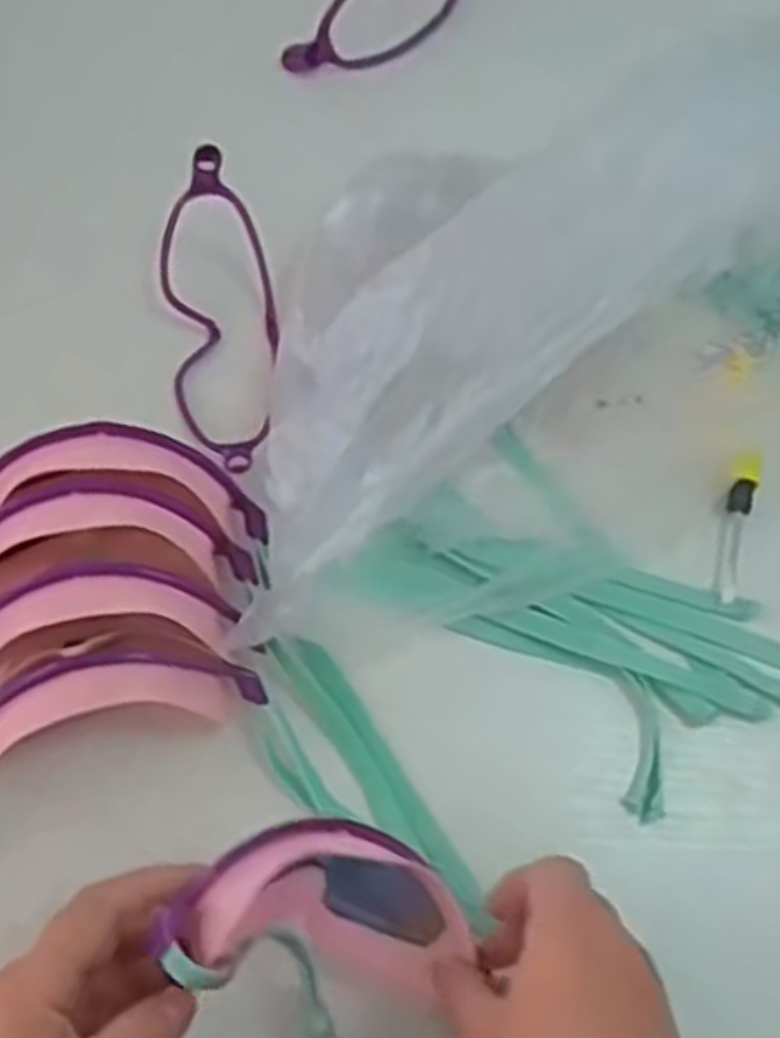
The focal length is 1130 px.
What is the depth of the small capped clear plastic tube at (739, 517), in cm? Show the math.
Edge pixels: (750, 452), (719, 600)
Actual span ≈ 7.6 cm
Apparent span = √((750 - 719)² + (600 - 452)²) = 151 px
Depth = focal length · actual span / apparent span = 1130 · 7.6 / 151 = 56.9 cm
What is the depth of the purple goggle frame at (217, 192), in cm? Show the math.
Edge pixels: (198, 147), (241, 475)
Actual span ≈ 17.1 cm
Apparent span = √((241 - 198)² + (475 - 147)²) = 331 px
Depth = focal length · actual span / apparent span = 1130 · 17.1 / 331 = 58.4 cm
